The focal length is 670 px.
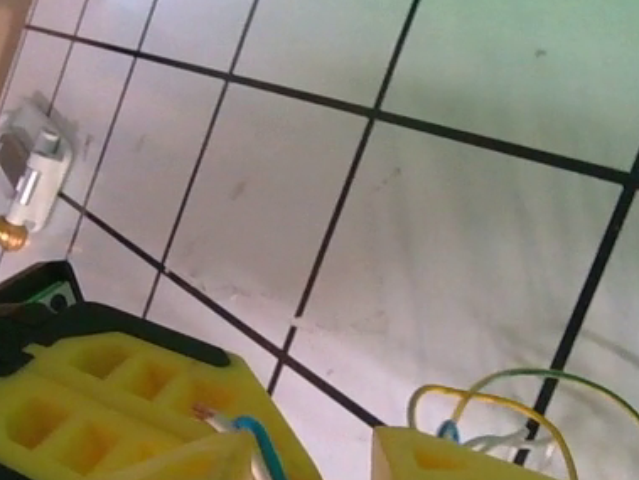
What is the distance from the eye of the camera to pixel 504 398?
0.19 meters

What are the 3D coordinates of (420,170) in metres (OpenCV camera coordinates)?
(0.035, -0.024, 0.232)

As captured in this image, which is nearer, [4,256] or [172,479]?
[172,479]

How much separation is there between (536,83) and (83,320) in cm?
15.1

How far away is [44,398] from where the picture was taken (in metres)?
0.12

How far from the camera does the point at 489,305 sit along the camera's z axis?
0.673 ft

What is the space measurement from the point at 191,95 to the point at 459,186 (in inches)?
6.83

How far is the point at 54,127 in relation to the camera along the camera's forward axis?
17.33 inches

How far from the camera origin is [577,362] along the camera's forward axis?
0.18 metres

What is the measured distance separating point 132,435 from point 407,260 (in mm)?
136

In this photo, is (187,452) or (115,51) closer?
(187,452)

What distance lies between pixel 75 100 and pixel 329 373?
294 millimetres

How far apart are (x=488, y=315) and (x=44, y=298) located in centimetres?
12.7

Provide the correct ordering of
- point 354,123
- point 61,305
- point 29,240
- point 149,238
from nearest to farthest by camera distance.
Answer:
point 61,305, point 354,123, point 149,238, point 29,240

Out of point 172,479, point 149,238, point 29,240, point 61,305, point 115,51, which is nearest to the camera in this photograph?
point 172,479

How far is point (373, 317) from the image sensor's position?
0.23m

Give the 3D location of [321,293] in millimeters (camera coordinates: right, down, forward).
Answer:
(0, 20, 254)

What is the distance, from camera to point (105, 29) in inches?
16.74

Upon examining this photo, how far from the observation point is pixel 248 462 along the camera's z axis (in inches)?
3.44

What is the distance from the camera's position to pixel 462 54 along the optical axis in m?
0.23

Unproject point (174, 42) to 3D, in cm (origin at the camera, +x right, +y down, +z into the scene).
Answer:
(-8.0, -10.9, 36.1)

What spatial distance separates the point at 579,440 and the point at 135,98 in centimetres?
29.9

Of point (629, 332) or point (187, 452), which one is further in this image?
point (629, 332)
